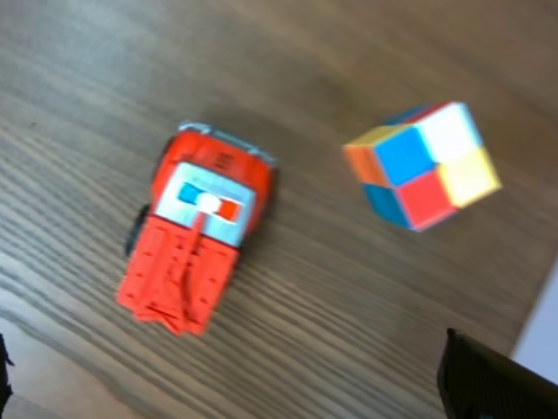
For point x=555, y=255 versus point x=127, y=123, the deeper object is point x=555, y=255.
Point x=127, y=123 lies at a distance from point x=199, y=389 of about 0.18 m.
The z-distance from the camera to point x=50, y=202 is 0.26 m.
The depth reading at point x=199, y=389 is 0.29 m.
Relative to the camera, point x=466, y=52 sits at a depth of 0.29 m.
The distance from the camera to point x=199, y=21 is 0.26 m.
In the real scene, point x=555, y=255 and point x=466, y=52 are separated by 0.14 m, point to point.
